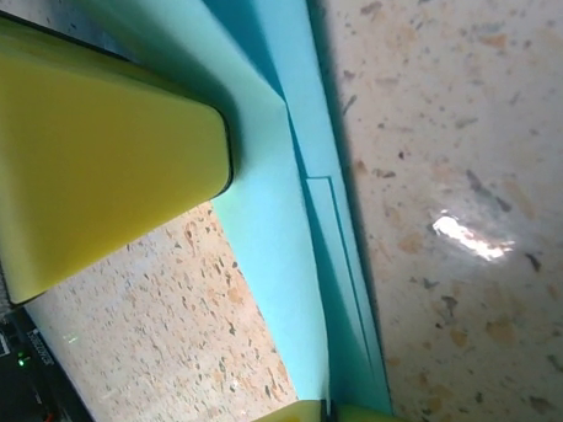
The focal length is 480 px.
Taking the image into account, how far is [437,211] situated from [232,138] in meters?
0.043

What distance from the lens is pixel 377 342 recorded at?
76 millimetres

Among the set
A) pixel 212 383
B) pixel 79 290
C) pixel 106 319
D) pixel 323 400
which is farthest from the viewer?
pixel 79 290

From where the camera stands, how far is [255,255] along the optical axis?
0.097 meters

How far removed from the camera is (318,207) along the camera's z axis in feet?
0.252

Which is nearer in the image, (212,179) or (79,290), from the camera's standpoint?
(212,179)

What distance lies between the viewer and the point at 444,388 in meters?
0.068

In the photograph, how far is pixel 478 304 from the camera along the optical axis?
5.9 centimetres

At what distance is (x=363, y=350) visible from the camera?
78 millimetres

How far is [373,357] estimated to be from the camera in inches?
3.05

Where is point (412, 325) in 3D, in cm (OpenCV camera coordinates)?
(2.0, 1.7, 7.0)

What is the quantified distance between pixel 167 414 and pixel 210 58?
5.73 inches

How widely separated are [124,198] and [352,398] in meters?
0.051

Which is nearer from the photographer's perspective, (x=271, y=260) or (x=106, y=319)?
(x=271, y=260)

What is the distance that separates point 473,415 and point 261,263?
1.90 inches

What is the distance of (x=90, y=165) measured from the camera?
0.237ft

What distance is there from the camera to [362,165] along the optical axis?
0.228 ft

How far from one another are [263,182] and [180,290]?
63 millimetres

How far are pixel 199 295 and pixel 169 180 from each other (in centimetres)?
5.4

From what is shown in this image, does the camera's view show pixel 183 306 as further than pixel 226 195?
Yes

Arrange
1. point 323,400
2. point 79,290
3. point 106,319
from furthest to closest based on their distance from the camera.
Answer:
point 79,290 → point 106,319 → point 323,400

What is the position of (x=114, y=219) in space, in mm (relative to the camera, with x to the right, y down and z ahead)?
(-25, 1, 76)

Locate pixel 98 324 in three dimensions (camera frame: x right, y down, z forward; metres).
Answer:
(-0.084, 0.052, 0.225)
